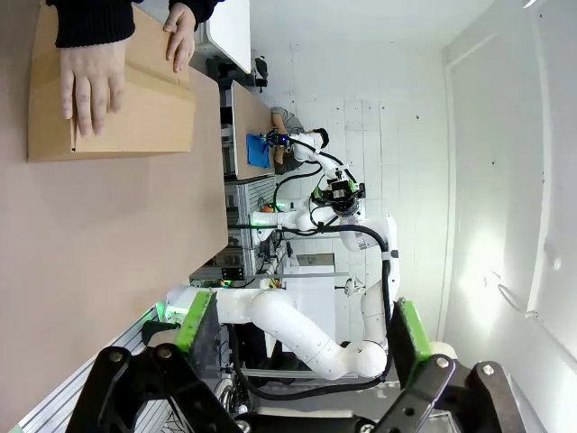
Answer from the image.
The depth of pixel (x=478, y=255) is 9.0 feet.
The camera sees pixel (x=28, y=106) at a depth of 1.1 feet.
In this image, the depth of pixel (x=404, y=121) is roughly 10.4 feet.
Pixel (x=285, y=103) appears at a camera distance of 10.9 feet.
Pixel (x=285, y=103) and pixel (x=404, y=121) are 4.2 feet apart.
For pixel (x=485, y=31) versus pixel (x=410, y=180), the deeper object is pixel (x=410, y=180).
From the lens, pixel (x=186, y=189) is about 2.8 feet away.
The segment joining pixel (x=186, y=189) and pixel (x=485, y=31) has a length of 8.5 feet.
